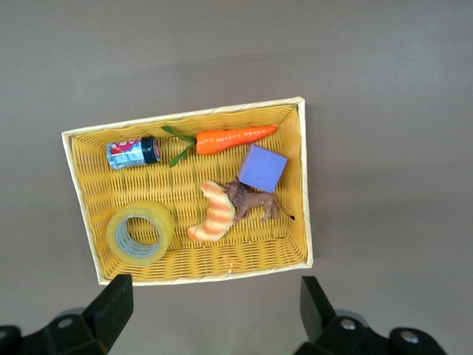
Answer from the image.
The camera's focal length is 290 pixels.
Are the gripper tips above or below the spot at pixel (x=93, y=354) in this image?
above
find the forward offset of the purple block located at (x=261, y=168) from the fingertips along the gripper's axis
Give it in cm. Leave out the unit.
30.6
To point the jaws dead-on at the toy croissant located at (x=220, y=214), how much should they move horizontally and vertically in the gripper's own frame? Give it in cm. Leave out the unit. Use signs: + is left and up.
(1.7, -4.3)
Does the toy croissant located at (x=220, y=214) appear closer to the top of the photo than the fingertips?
yes
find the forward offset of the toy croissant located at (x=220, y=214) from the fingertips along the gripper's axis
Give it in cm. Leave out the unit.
34.3
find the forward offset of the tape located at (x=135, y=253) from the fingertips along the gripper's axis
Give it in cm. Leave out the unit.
35.1
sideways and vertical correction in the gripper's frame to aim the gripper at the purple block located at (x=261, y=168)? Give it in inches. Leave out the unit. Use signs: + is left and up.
(-2.0, 1.6)
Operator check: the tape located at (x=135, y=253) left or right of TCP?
left
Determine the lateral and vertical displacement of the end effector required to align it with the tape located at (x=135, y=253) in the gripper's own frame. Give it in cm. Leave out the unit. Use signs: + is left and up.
(17.5, -11.9)
